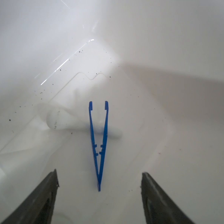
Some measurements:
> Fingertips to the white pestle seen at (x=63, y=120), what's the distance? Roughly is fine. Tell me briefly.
My estimate: 4 in.
